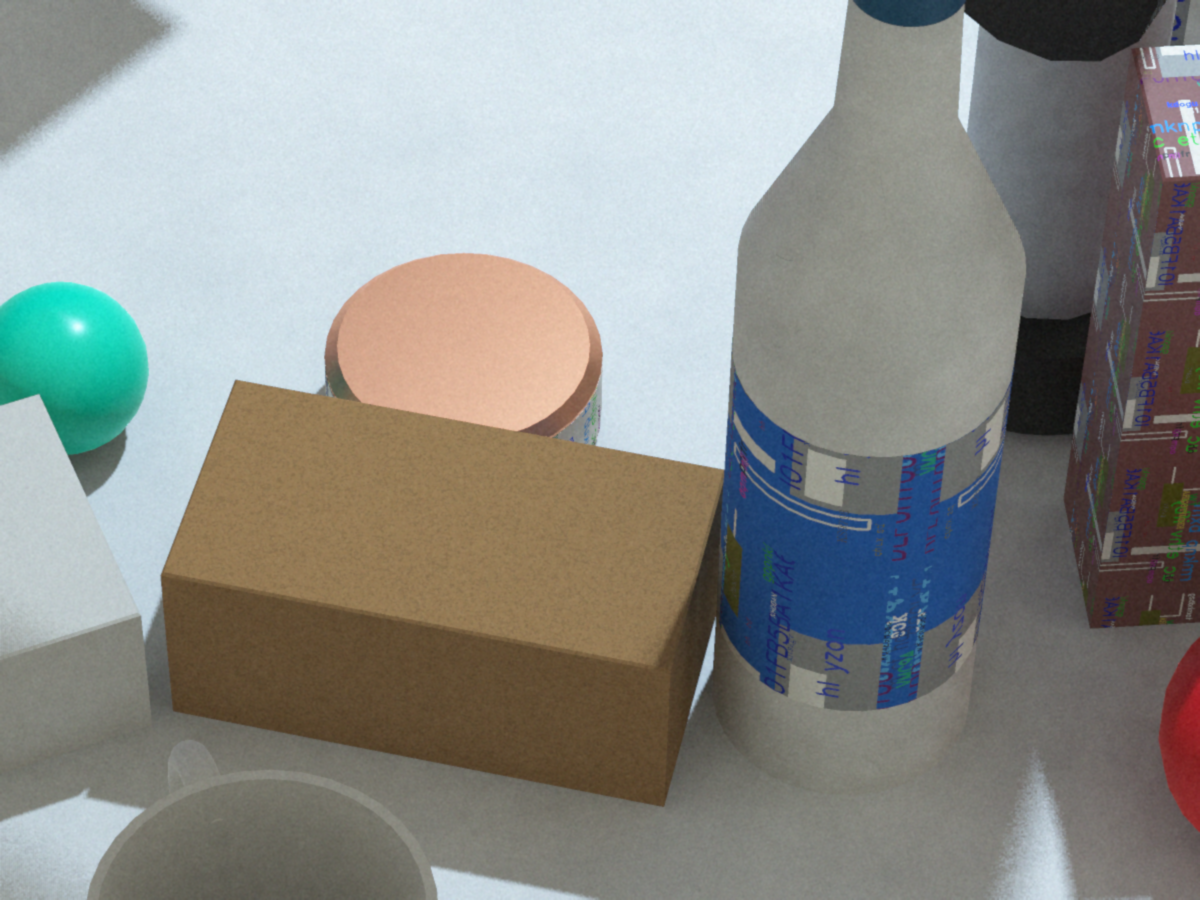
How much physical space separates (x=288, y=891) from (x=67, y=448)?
199 mm

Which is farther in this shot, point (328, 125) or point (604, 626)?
point (328, 125)

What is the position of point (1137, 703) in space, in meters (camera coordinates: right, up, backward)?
(0.159, -0.075, -1.290)

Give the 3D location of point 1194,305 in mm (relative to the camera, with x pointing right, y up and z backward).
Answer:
(163, 40, -1201)

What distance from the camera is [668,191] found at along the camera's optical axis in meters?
1.424

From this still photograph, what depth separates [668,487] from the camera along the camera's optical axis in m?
1.257

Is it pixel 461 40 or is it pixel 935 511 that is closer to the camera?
pixel 935 511

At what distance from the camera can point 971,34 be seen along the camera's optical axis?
4.838 ft

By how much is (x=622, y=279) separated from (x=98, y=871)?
345mm

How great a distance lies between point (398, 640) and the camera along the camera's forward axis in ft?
4.037

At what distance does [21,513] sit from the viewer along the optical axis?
126.1 cm

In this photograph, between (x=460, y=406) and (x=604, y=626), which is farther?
(x=460, y=406)

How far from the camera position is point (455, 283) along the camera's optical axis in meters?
1.348

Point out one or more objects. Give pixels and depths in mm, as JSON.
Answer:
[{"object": "box", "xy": [444, 591], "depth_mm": 1230}, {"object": "can", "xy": [471, 346], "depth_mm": 1331}]

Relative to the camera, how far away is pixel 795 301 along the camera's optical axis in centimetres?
112.7

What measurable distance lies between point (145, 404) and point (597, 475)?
0.572ft

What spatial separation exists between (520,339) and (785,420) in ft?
0.637

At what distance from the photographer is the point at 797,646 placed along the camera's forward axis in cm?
122.0
